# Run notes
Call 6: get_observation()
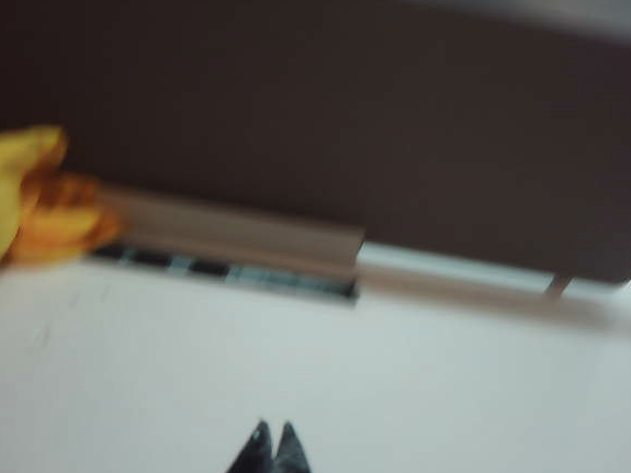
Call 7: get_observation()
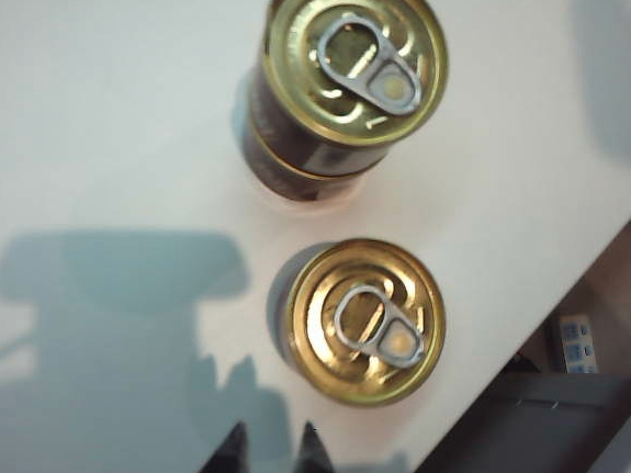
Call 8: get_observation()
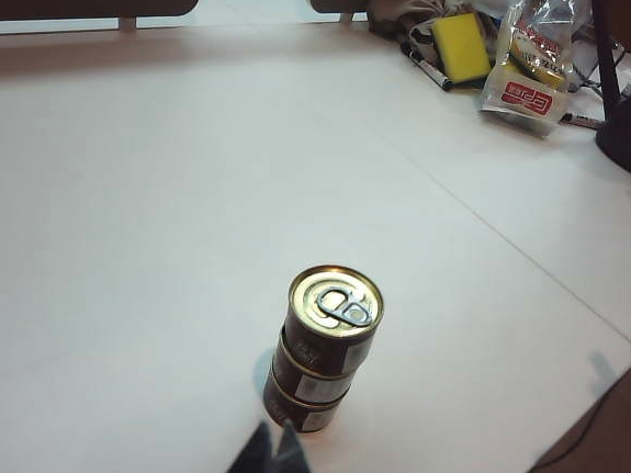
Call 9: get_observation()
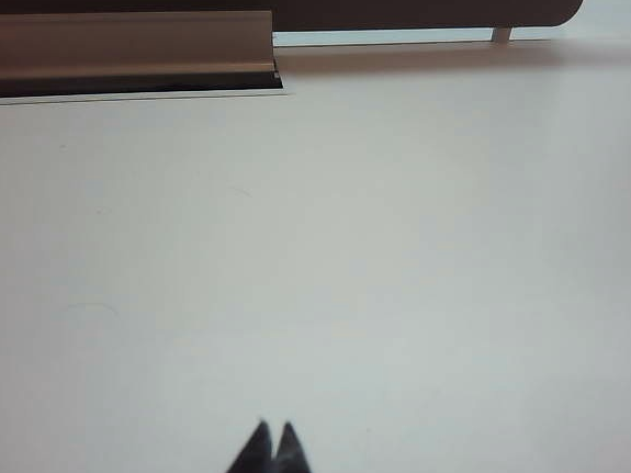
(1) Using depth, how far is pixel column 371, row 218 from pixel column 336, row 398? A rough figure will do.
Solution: 15 centimeters
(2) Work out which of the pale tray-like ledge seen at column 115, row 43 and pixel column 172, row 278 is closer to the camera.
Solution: pixel column 172, row 278
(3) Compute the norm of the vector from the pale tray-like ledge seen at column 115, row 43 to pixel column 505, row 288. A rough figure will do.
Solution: 50 centimeters
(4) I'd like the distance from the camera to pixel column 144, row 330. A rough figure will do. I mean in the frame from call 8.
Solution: 36 centimeters
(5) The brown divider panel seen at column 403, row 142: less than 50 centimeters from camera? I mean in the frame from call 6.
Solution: no
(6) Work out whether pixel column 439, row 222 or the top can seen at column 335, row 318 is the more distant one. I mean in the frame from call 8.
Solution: pixel column 439, row 222
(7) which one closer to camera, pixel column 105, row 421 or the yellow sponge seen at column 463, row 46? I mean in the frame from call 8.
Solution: pixel column 105, row 421
